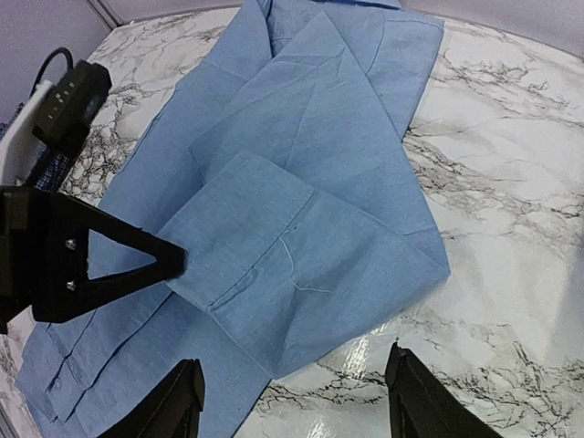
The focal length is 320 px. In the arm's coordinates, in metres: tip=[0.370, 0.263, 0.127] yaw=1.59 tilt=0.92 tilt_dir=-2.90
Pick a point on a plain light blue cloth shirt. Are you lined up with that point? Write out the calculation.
Plain light blue cloth shirt: pixel (272, 169)
Going straight down, the gripper lands at: (335, 364)
Offset right in the picture ≈ -0.024 m
Offset up in the picture ≈ 0.118 m
Picture right, in the arm's axes = (cos(yaw), sin(yaw)) = (cos(1.59), sin(1.59)) = (-0.019, 1.000)
Picture up, in the arm's axes = (-sin(yaw), cos(yaw)) = (-1.000, -0.019)
Move = offset right * picture right + offset up * picture up = -0.024 * (-0.019, 1.000) + 0.118 * (-1.000, -0.019) = (-0.118, -0.026) m
New position = tip + move = (0.370, 0.263) + (-0.118, -0.026) = (0.252, 0.237) m
Length of the move = sqrt((-0.118)^2 + (-0.026)^2) = 0.121 m
Lined up (within 0.02 m)? 0.121 >= 0.02, so no
